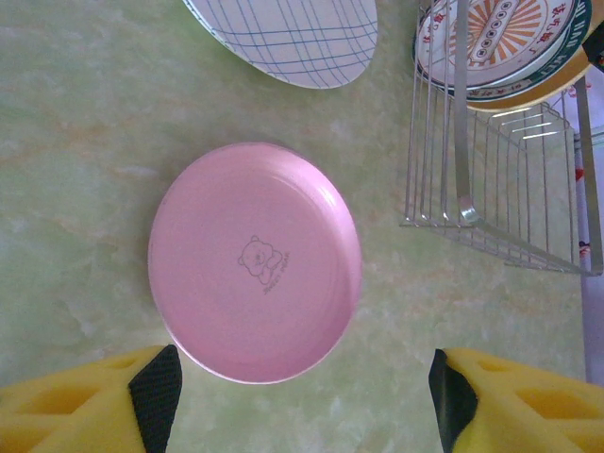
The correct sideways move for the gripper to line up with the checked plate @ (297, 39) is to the left.
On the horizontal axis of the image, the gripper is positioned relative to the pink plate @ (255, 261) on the right.
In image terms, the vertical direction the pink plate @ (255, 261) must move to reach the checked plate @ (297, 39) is up.
